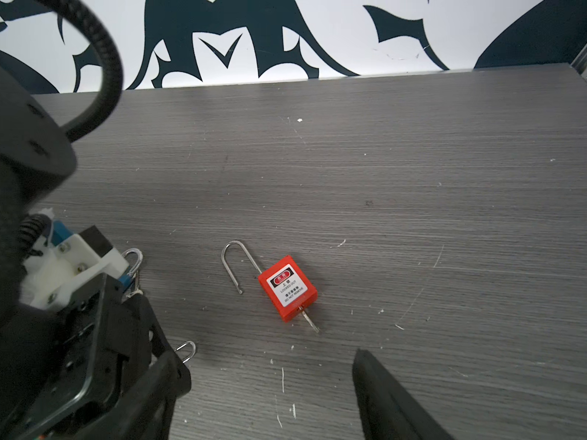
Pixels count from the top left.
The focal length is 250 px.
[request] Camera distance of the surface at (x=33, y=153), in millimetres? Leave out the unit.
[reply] 69
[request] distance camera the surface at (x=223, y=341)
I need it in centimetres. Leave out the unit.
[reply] 22
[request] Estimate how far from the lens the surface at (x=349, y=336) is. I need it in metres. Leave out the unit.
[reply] 0.22
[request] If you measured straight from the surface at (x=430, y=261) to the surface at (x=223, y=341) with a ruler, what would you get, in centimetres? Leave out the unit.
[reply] 21
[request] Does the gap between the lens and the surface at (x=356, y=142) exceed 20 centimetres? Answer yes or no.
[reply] Yes.
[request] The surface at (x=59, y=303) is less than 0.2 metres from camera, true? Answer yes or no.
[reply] Yes.
